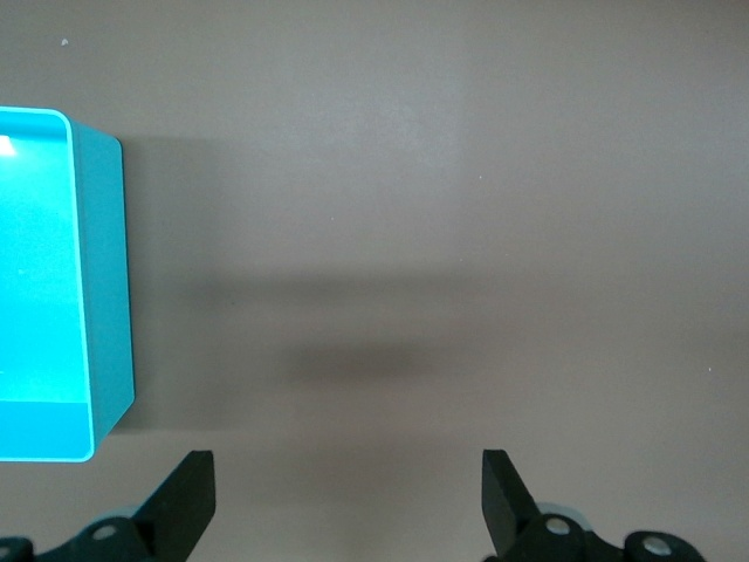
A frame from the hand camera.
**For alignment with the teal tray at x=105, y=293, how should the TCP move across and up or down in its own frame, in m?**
Move 0.258 metres to the left and 0.031 metres up.

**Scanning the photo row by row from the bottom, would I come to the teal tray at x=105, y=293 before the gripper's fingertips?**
No.

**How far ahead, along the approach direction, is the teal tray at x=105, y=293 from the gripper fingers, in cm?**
It's 28.2 centimetres.

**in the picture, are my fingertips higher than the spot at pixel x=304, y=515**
Yes.

